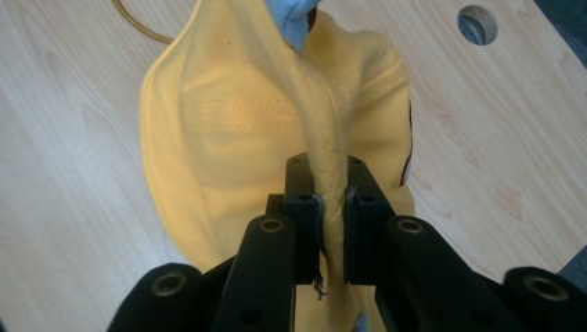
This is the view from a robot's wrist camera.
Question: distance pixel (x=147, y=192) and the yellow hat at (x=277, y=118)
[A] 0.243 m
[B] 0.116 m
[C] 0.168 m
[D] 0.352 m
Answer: [C]

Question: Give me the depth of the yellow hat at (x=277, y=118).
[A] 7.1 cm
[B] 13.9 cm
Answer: [B]

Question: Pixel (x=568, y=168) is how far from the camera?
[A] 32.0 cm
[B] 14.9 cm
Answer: [A]

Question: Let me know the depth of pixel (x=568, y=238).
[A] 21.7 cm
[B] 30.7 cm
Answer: [B]

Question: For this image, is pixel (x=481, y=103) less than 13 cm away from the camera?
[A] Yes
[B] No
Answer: [B]

